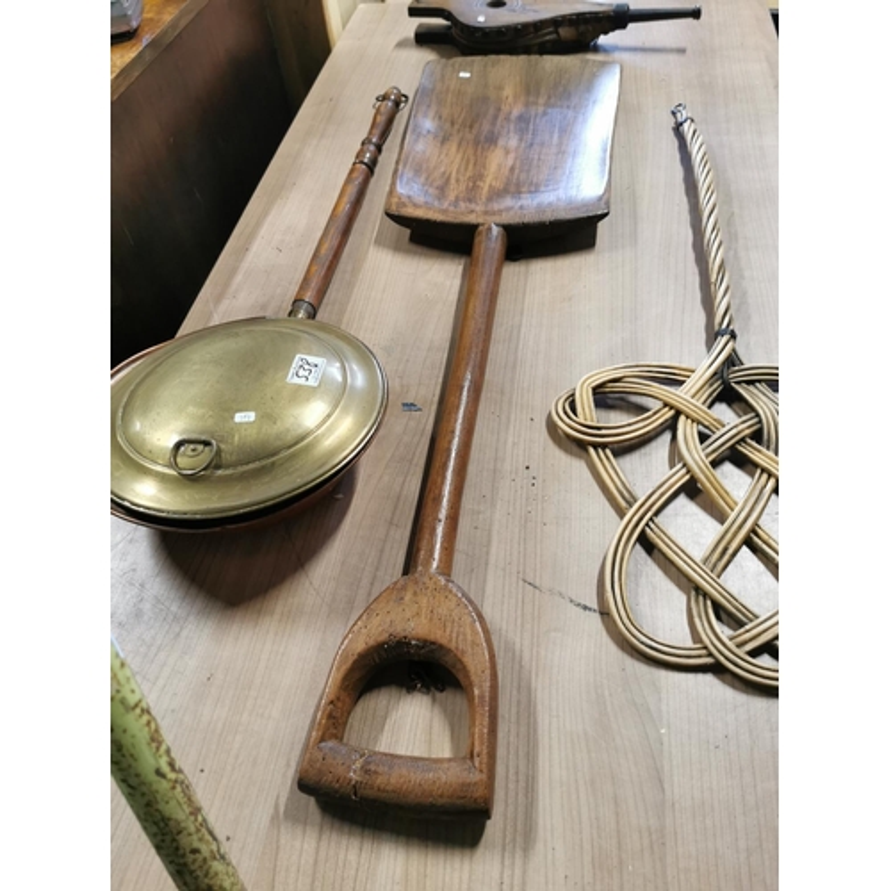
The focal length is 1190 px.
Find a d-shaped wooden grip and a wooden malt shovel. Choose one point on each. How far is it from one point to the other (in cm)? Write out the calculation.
D-shaped wooden grip: at (408, 638), depth ≈ 97.4 cm
Wooden malt shovel: at (480, 196), depth ≈ 136.4 cm
Difference across the image ≈ 44.8 cm
Depth difference = 136.4 - 97.4 = 39.0 cm
Straight-line distance = √(difference across the image² + depth difference²) = √(44.8² + 39.0²) = 59.4 cm
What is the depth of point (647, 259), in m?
1.34
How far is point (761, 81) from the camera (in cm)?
159.8
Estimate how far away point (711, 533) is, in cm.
107.9
